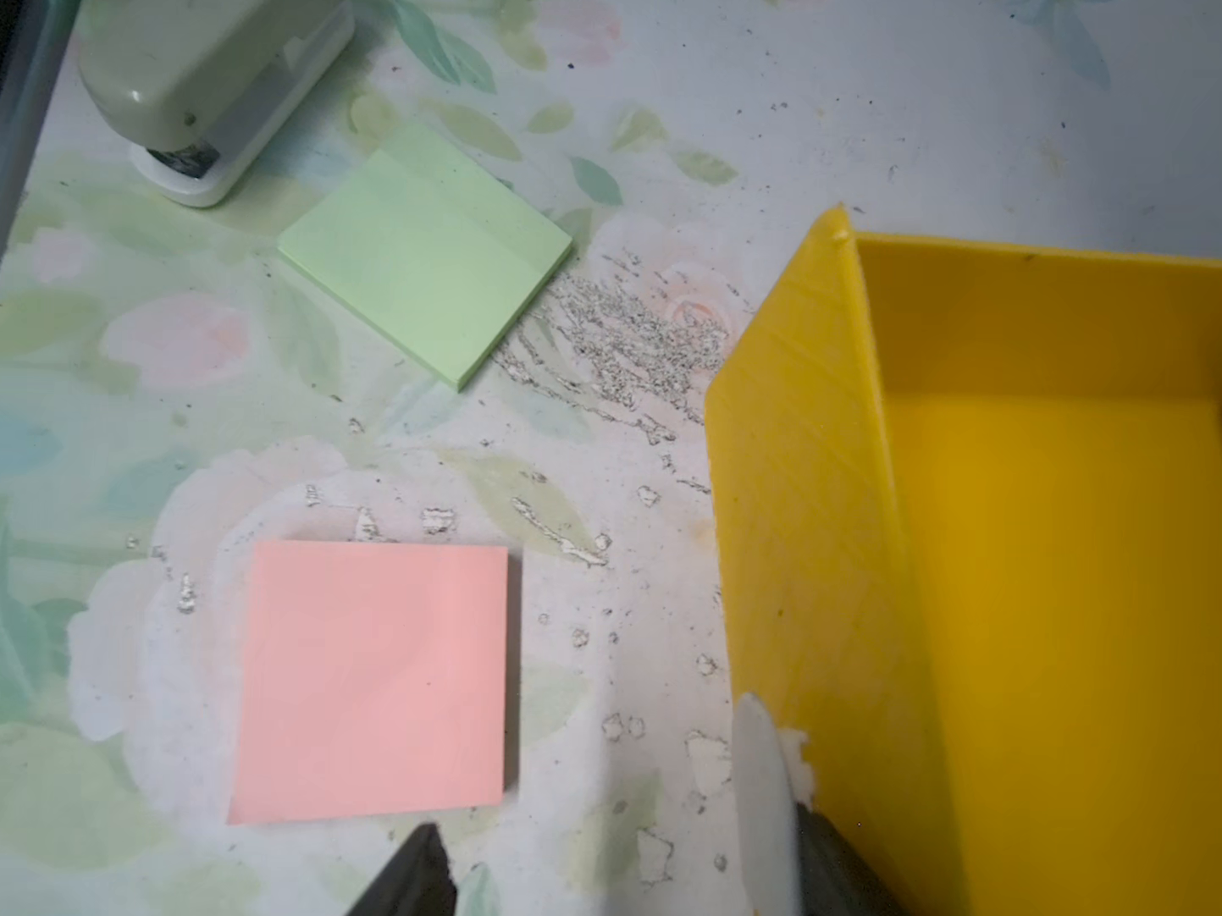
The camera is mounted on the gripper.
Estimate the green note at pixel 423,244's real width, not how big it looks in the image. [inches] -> roughly 3.2 in
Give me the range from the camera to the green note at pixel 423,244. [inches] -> About 8.5 in from the camera.
